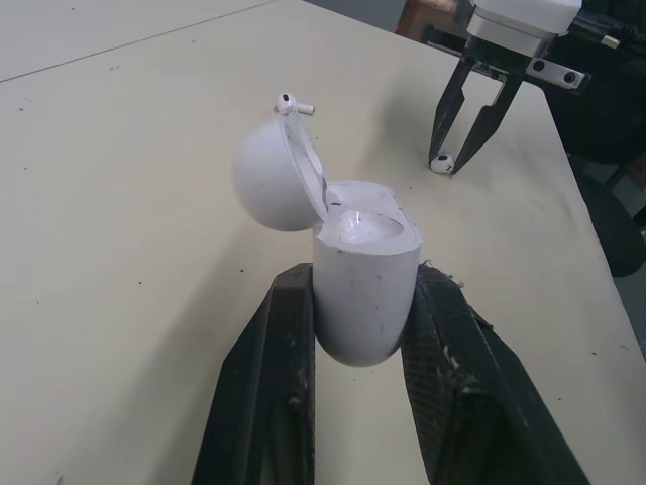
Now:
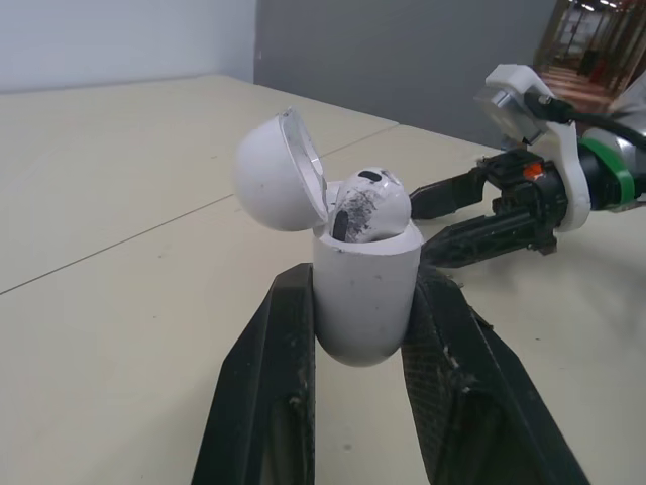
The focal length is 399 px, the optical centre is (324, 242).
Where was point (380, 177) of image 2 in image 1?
moved
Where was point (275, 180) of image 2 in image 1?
moved
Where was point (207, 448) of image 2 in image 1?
on the gripper
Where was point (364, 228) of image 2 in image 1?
moved
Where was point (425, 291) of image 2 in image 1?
on the gripper
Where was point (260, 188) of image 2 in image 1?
moved
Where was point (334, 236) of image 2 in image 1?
moved
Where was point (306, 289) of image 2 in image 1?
on the gripper
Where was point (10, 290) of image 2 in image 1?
out of view
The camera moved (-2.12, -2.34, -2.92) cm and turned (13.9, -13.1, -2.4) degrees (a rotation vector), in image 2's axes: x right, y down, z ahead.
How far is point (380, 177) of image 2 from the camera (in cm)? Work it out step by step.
Match in image 1: it moved, so can't triangulate
Depth ~ 7.3 cm
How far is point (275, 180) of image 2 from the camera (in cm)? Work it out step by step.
Match in image 1: it moved, so can't triangulate
Depth ~ 7.1 cm
